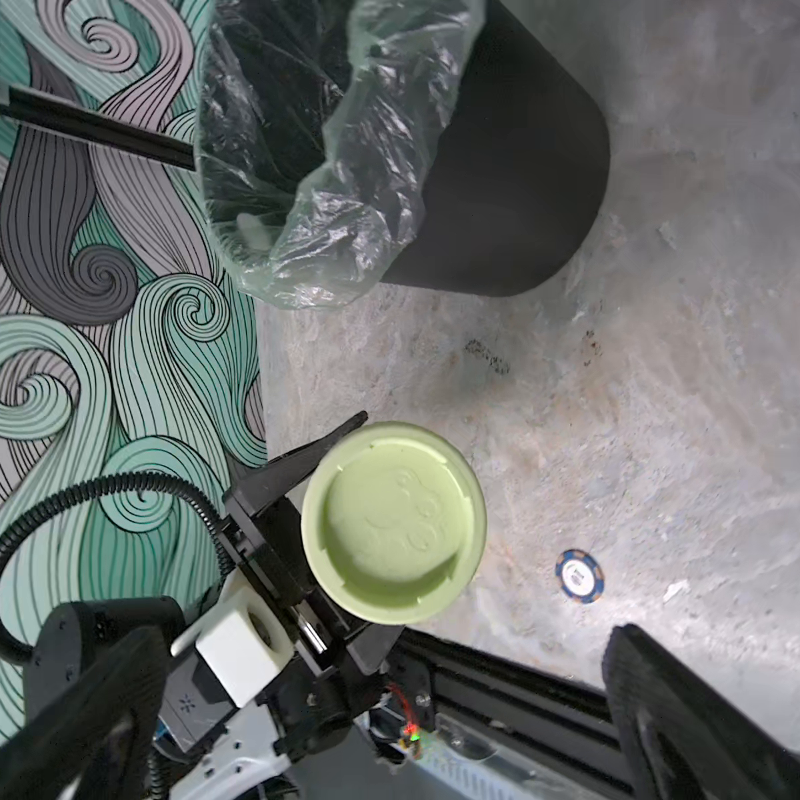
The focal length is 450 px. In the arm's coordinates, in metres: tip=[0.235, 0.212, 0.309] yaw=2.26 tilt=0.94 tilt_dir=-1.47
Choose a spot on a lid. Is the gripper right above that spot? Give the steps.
Lid: at (393, 509)
Where the gripper would land: (727, 480)
Offset right in the image: about -0.068 m
Offset up in the image: about 0.006 m (measured in the arm's xy plane; from this camera angle, the point appears below the landing spot)
Image right, in the arm's axes = (cos(yaw), sin(yaw)) = (cos(2.26), sin(2.26)) = (-0.636, 0.772)
Image up, in the arm's axes = (-sin(yaw), cos(yaw)) = (-0.772, -0.636)
Move = offset right * image right + offset up * image up = -0.068 * (-0.636, 0.772) + 0.006 * (-0.772, -0.636) = (0.039, -0.056) m
Target = tip + move = (0.235, 0.212) + (0.039, -0.056) = (0.274, 0.156) m
Distance to move = sqrt(0.039^2 + (-0.056)^2) = 0.068 m
Lined up (within 0.02 m)? 0.068 >= 0.02, so no
